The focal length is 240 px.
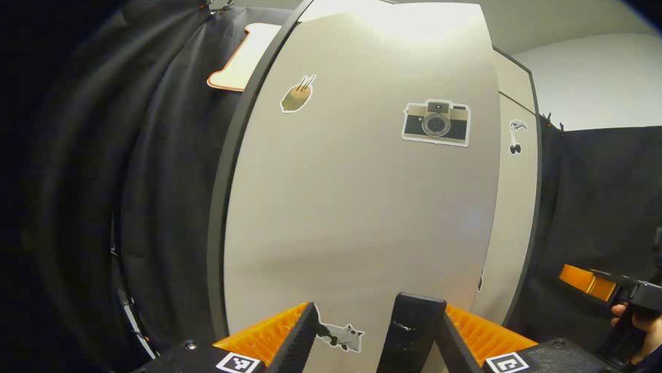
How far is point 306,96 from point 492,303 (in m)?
0.462

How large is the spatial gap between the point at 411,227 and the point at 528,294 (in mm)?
1111

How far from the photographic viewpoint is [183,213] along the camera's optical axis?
0.516 meters

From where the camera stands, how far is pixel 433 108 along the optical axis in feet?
0.512

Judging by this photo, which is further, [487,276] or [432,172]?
[487,276]

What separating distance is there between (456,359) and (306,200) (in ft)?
0.533

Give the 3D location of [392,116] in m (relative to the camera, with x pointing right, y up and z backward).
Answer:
(0.045, 0.062, -0.170)

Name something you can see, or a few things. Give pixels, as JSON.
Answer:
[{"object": "door handle", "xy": [406, 360]}]

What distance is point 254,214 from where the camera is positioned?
21.5 cm

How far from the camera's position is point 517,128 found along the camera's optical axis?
328 millimetres

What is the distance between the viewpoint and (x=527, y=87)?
0.348m

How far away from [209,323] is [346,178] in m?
0.664

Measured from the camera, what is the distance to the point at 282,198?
0.203 metres

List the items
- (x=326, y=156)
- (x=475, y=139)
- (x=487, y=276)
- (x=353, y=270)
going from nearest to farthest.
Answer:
(x=475, y=139), (x=353, y=270), (x=326, y=156), (x=487, y=276)

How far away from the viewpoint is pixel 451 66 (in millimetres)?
155

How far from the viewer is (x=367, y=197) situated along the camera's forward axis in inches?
6.59

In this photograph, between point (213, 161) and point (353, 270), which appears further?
point (213, 161)

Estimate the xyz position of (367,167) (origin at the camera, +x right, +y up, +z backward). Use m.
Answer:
(0.027, 0.016, -0.172)
